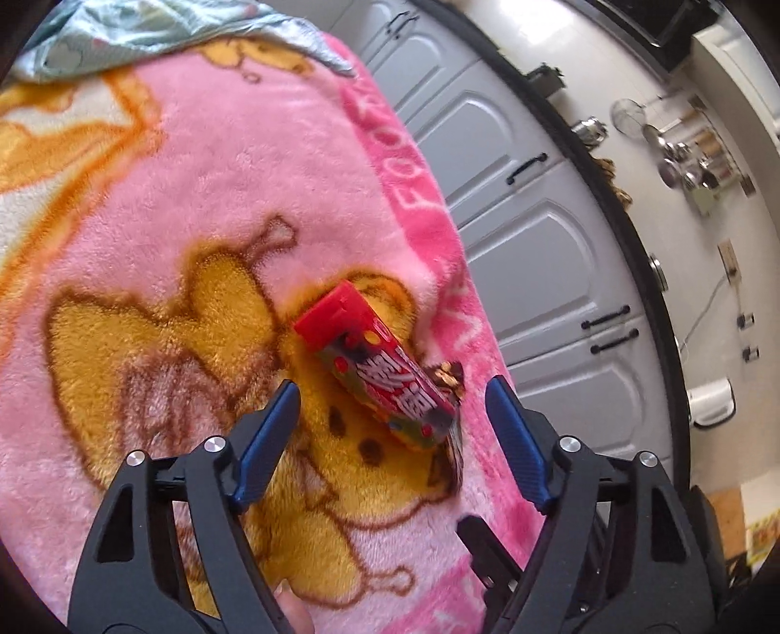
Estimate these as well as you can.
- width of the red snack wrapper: 0.03 m
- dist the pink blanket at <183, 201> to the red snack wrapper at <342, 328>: 0.11 m
